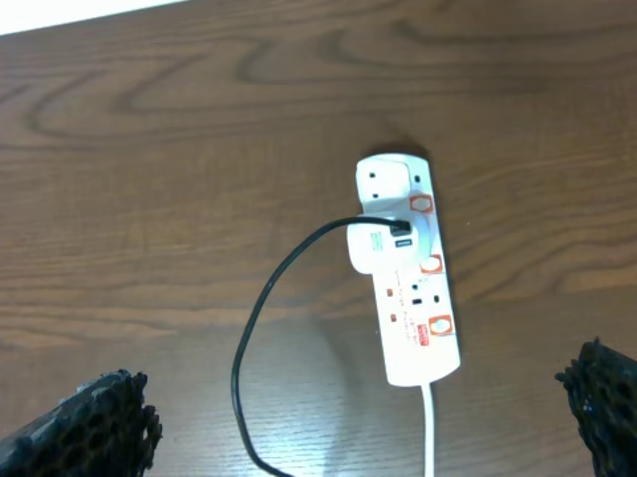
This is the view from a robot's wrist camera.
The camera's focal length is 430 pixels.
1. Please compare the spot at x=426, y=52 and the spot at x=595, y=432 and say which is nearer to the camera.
The spot at x=595, y=432.
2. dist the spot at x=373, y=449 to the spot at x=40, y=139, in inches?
That's roughly 18.6 in.
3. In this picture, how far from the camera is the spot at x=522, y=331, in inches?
Estimated at 15.1 in.
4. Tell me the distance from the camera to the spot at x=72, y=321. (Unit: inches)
Estimated at 17.9 in.
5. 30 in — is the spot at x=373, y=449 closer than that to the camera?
Yes
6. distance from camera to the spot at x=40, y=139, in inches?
I'd say 18.9 in.
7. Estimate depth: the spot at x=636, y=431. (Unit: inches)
About 2.8 in.
